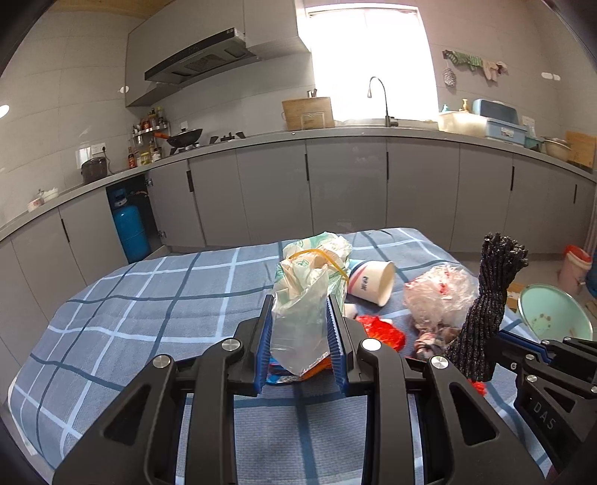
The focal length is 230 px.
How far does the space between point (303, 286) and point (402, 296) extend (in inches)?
10.60

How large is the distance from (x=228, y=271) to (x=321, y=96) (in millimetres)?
1578

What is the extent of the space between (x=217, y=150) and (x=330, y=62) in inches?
42.88

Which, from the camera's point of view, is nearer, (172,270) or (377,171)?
(172,270)

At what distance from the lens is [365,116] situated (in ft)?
4.798

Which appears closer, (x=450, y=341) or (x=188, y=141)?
(x=450, y=341)

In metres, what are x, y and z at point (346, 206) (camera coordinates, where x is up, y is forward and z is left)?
(0.213, 1.251, -0.266)

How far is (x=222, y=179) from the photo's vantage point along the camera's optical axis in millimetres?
1358

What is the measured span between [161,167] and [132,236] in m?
0.579

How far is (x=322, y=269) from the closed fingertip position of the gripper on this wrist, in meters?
0.027

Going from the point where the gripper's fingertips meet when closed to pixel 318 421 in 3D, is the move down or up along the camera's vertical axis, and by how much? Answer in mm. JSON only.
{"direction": "down", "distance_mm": 139}

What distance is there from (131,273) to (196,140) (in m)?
1.494

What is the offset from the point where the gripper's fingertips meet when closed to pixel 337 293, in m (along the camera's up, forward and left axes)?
(0.004, 0.014, -0.025)

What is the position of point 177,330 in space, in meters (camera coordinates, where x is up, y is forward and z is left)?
(-0.134, 0.308, 0.190)

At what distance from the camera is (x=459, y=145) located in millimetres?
921

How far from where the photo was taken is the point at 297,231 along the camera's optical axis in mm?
1394

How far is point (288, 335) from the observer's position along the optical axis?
0.405ft

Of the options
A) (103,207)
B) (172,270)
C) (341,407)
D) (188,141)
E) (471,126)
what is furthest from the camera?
(188,141)

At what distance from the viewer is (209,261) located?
1.651ft

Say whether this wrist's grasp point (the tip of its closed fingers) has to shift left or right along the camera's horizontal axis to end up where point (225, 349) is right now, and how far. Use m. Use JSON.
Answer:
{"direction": "left", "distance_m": 0.025}

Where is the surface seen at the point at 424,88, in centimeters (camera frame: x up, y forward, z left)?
(117.0, 123.6, -93.9)

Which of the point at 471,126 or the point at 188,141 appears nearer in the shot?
the point at 471,126

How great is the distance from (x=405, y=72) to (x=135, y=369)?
2040mm

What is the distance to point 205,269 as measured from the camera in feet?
1.548

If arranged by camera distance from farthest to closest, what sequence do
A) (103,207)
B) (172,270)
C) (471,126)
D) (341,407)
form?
(103,207)
(471,126)
(172,270)
(341,407)

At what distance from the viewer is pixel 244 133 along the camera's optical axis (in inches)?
67.95

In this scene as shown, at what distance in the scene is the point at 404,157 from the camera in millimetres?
1046
